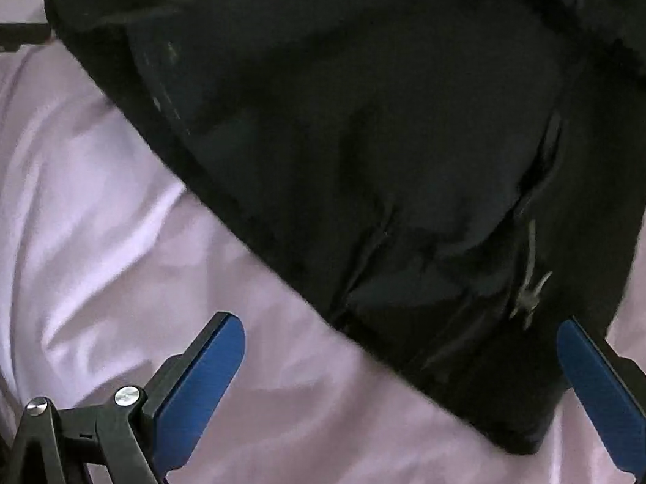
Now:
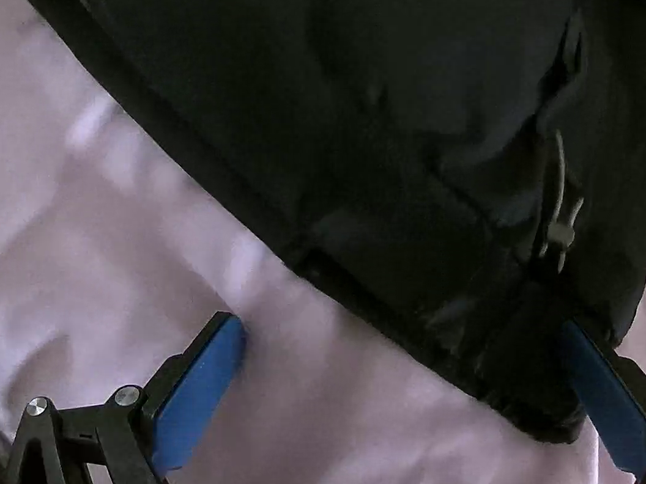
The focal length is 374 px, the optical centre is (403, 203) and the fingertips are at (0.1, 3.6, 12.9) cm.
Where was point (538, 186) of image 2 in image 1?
[511, 264]
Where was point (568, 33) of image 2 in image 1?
[549, 129]
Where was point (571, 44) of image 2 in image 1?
[551, 139]
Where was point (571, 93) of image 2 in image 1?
[546, 184]
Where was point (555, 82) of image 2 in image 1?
[532, 177]
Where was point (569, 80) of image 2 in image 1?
[545, 173]
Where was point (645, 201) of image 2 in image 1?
[613, 264]
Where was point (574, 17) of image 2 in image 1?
[556, 109]
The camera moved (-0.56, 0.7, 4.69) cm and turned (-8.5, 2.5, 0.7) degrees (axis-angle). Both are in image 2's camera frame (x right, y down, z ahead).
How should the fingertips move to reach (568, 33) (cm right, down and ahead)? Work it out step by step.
Match in image 1: (549, 129)
Lens distortion: too large to triangulate
Estimated depth ~ 15.5 cm
Right of the camera ~ 8.0 cm
Down from the camera ~ -8.2 cm
Offset = (right, down, depth) - fingertips = (8.0, -8.2, 15.5) - (0.1, 3.6, 12.9) = (7.9, -11.8, 2.6) cm
Between the fingers? no
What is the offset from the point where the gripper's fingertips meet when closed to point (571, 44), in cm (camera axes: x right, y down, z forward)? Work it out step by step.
Match in image 1: (551, 139)
Lens distortion: too large to triangulate
Estimated depth ~ 15.5 cm
Right of the camera ~ 8.1 cm
Down from the camera ~ -7.7 cm
Offset = (right, down, depth) - fingertips = (8.1, -7.7, 15.5) - (0.1, 3.6, 12.9) = (8.0, -11.3, 2.6) cm
Between the fingers? no
